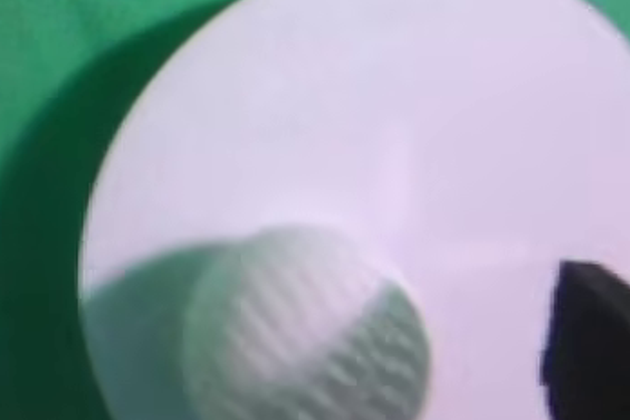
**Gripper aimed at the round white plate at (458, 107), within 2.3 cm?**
No

